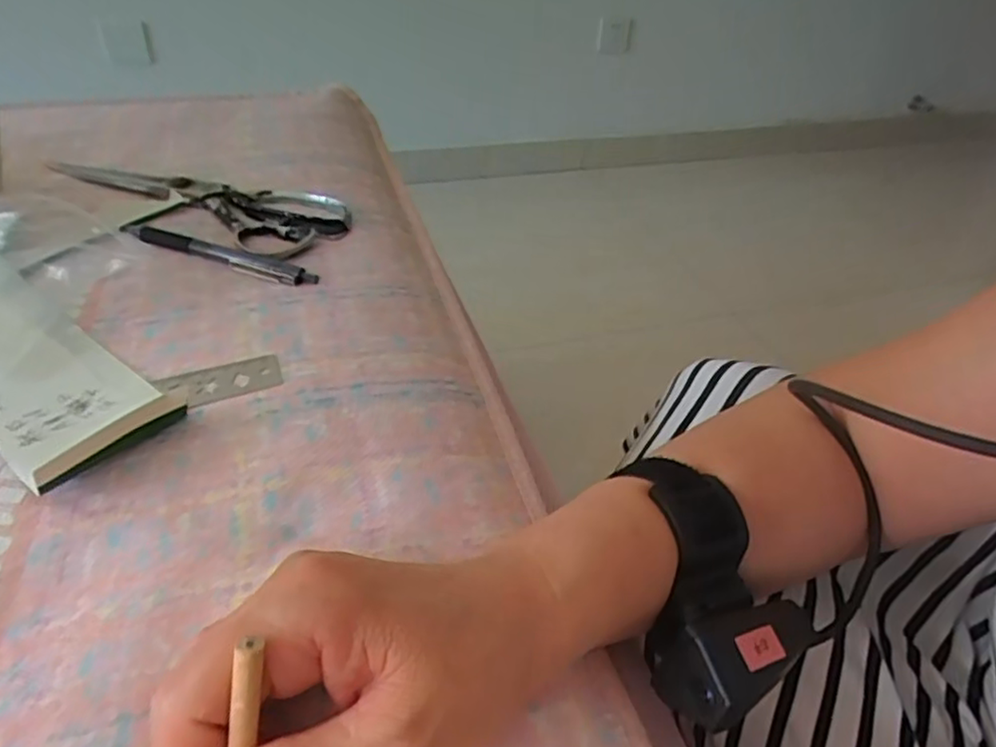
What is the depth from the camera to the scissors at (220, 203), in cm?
50.2
